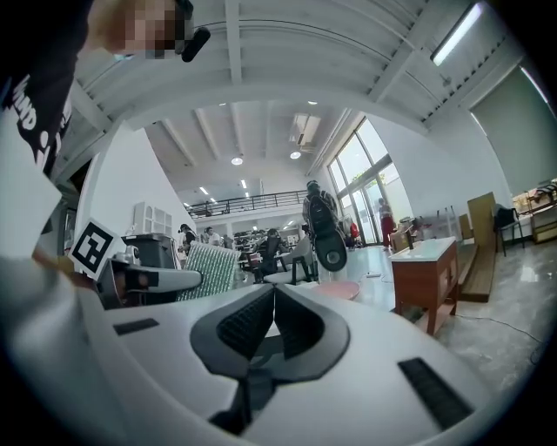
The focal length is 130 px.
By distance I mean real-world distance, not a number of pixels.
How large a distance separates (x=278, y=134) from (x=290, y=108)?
144.1cm

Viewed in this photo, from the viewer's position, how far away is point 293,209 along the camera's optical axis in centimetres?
687.7

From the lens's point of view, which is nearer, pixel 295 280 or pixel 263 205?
pixel 295 280

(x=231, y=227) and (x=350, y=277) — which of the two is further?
(x=231, y=227)

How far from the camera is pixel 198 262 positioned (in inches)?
7.20

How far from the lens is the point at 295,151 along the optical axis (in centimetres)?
642.7

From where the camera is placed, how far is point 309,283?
2.573 feet

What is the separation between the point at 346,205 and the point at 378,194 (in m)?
1.76

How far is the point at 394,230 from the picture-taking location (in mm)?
3025

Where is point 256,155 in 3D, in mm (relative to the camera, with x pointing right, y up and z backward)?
(-1155, 3560, -6796)

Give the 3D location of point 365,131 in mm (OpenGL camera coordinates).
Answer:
(3191, 3150, -3648)

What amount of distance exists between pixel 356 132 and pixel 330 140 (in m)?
1.14

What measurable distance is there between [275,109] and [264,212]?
15.553 ft

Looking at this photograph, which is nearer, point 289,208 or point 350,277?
point 350,277

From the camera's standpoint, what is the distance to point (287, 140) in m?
6.00

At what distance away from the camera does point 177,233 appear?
293.7 cm

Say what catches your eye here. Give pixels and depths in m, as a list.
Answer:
- plate (340, 288): 0.560 m
- scrubber (206, 270): 0.182 m

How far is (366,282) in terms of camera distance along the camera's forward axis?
1.60 m
